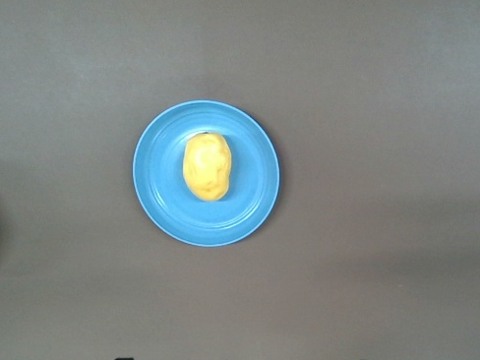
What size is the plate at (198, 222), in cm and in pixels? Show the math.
True span ≈ 19.9 cm
Opposite edges: (206, 100), (206, 246)
Span in pixels = 246 − 100 = 146 px
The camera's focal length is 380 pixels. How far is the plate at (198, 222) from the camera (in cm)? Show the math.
Distance from the camera = focal length × true span / span in pixels = 380 × 19.9 / 146 = 51.8 cm
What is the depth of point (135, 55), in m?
0.501
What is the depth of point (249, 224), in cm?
54.1
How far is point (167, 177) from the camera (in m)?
0.535
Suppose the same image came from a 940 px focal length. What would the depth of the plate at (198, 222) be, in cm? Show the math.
Distance from the camera = focal length × true span / span in pixels = 940 × 19.9 / 146 = 128.1 cm
